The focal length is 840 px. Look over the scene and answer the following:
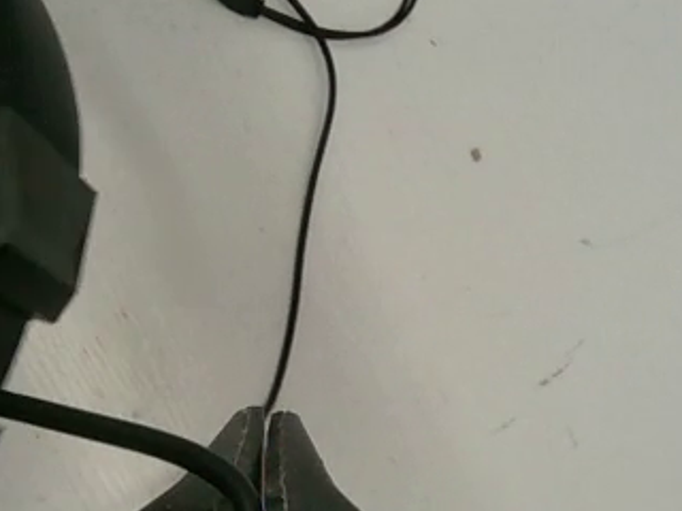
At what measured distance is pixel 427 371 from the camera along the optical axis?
376mm

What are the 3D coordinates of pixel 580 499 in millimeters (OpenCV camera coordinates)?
(116, 118, 399)

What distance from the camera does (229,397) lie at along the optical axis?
1.111 ft

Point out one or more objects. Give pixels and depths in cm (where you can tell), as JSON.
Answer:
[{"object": "small splitter", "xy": [235, 5], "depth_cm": 36.2}, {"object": "cord", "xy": [303, 222]}]

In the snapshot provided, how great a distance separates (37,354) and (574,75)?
0.291 metres

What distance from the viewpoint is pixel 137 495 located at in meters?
0.318

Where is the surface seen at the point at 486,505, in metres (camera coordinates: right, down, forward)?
(0.067, 0.116, 0.379)

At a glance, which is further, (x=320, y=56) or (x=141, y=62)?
(x=320, y=56)

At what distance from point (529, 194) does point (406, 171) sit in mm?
67

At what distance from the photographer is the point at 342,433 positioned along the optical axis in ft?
1.167

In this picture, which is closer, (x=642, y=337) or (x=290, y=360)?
(x=290, y=360)

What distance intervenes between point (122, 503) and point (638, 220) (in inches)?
11.40

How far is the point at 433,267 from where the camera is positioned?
1.264 ft

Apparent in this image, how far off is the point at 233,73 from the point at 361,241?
0.090 metres

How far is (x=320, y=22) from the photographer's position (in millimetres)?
380

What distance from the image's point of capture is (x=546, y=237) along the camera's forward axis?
0.412 metres

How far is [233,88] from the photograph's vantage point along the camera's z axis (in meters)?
0.360
